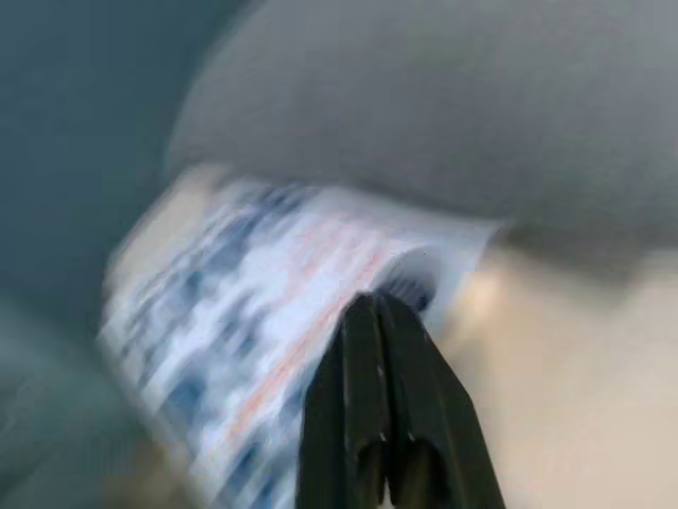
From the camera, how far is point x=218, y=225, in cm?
26.6

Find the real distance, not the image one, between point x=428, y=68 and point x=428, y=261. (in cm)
7.0

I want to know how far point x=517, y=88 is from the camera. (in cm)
12.1

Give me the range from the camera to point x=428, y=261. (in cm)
16.8

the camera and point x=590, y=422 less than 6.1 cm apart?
No

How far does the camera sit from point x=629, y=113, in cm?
10.4

